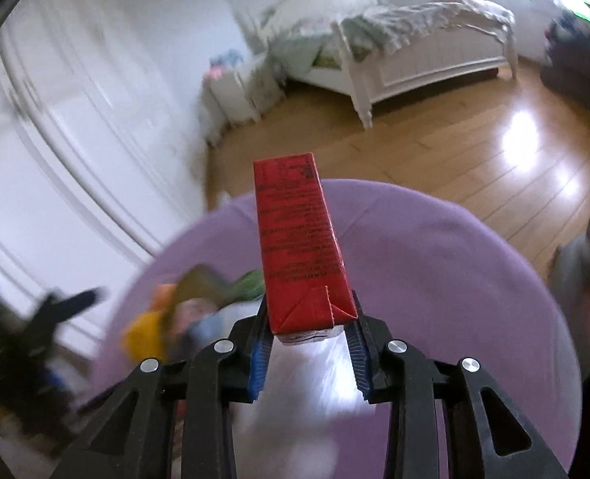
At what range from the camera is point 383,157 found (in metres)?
1.24

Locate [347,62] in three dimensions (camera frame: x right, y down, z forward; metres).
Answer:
(0.284, -0.993, 1.117)

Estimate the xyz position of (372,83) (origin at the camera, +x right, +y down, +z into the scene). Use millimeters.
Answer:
(461, -948, 1243)

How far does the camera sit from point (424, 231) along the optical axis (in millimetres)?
203

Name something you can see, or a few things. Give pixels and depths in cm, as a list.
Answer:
- stiff red drink carton (301, 246): 10.4 cm

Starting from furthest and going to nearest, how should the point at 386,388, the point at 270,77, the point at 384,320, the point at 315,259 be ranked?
the point at 270,77, the point at 384,320, the point at 315,259, the point at 386,388

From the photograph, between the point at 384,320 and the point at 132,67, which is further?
the point at 132,67

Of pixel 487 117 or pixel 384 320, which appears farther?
pixel 487 117

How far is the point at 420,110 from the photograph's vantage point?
4.564 ft

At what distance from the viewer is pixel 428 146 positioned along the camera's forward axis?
3.805 ft

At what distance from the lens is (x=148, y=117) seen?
45.53 inches

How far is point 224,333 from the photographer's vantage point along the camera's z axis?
0.17 m

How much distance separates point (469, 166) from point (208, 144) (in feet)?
7.69

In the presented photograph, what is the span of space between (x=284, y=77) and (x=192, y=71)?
1.07 metres

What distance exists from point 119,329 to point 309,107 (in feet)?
7.32

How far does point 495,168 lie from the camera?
2.936 ft

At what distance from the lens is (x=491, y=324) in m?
0.13

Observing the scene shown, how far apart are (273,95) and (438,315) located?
2.83 meters
